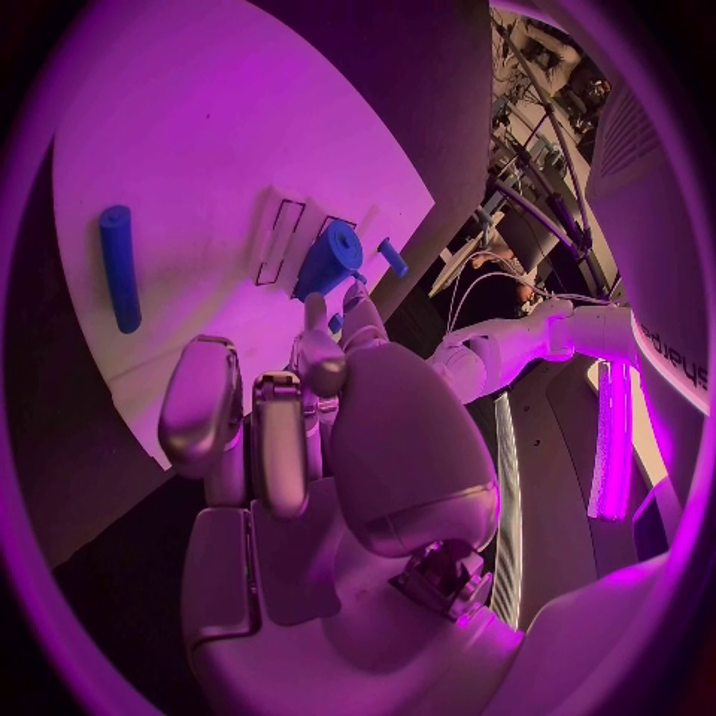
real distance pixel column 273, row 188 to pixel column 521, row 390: 3.517 metres.
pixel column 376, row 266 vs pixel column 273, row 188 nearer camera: Pixel column 273, row 188.
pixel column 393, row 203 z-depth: 0.197 metres.
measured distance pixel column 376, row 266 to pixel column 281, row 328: 0.160 metres.
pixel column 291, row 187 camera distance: 0.104 metres.
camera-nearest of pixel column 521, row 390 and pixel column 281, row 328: Pixel column 281, row 328.
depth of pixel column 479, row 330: 0.326 metres.
